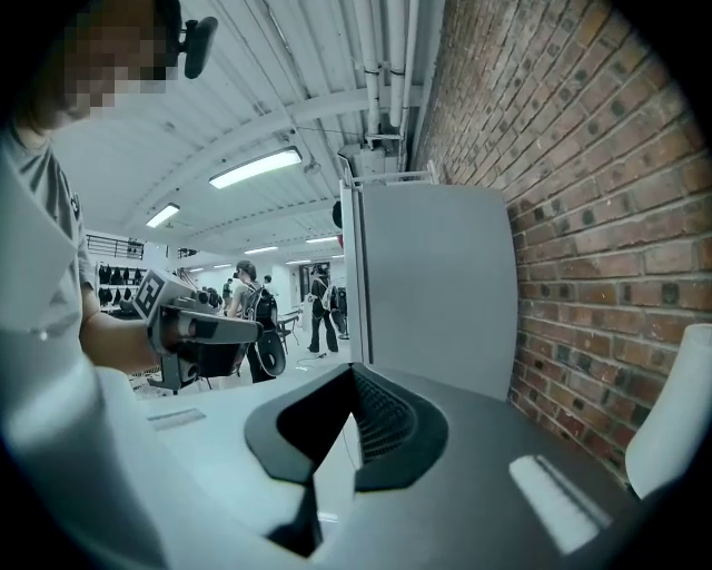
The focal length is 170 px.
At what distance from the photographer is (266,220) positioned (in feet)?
10.971

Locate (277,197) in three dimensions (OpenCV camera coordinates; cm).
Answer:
(-144.1, -156.5, 278.4)

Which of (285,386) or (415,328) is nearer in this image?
(285,386)

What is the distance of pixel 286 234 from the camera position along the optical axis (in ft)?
11.462

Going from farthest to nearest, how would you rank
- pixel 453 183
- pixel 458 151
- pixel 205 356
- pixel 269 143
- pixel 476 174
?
pixel 269 143, pixel 453 183, pixel 458 151, pixel 476 174, pixel 205 356

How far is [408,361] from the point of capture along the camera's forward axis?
1.458ft

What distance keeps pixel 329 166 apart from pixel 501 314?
258.9 centimetres

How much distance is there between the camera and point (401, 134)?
1177mm

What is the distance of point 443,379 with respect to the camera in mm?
433

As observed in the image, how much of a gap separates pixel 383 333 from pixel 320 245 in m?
3.374

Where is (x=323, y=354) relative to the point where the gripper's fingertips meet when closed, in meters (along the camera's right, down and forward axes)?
(-0.557, 1.264, 2.729)

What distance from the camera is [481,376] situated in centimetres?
41.9

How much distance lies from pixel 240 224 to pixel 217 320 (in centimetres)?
430.5

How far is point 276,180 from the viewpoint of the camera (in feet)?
7.538

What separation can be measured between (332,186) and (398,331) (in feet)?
9.486

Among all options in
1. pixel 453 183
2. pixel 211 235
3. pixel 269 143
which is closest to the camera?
pixel 453 183

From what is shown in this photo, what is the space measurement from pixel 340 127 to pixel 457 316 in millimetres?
2108

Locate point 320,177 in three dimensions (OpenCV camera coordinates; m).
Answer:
(-0.531, -1.636, 2.371)

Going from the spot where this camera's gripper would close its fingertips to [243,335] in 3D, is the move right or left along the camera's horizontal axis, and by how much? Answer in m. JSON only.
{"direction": "left", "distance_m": 0.115}

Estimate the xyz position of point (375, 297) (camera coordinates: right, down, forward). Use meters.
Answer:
(0.057, 0.046, 0.457)

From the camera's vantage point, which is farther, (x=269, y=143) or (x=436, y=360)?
(x=269, y=143)

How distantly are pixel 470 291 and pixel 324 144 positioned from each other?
2.221 metres

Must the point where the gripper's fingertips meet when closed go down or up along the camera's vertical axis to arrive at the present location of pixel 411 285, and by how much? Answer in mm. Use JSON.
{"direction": "up", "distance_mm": 41}

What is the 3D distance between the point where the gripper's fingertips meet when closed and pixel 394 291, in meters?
0.365

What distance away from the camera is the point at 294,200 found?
300.2cm

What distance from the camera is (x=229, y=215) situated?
10.131 feet

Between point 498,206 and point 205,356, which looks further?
point 498,206
